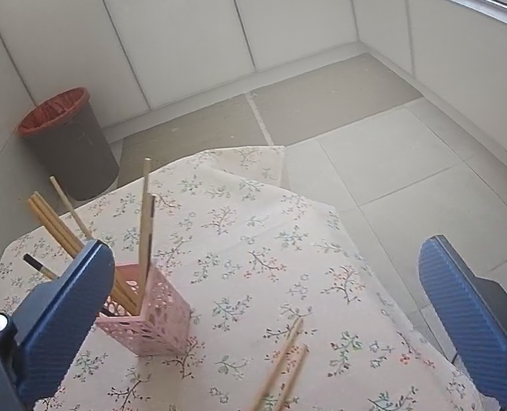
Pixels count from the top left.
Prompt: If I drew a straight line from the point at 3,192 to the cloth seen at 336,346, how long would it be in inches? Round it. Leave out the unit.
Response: 38

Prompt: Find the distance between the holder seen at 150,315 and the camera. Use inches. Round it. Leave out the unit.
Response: 15

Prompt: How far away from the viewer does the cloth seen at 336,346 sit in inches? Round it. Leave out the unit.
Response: 15

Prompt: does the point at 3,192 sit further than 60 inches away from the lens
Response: no

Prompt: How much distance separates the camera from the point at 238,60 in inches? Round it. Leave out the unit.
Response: 50

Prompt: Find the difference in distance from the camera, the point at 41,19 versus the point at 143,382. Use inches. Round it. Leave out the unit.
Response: 24

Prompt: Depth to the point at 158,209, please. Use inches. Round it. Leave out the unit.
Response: 24

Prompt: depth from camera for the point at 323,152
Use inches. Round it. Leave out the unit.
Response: 40

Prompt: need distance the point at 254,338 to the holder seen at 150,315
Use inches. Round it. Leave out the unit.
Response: 5

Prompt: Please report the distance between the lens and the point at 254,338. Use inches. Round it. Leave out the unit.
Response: 16

